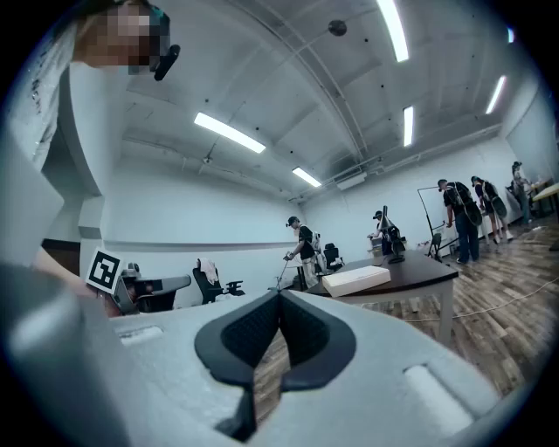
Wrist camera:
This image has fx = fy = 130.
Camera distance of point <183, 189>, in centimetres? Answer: 250.1
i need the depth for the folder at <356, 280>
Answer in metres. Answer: 0.582
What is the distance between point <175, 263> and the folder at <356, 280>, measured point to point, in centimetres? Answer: 287.9
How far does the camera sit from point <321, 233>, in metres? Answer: 4.959
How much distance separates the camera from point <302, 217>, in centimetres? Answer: 547.8
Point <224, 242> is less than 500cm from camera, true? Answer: Yes
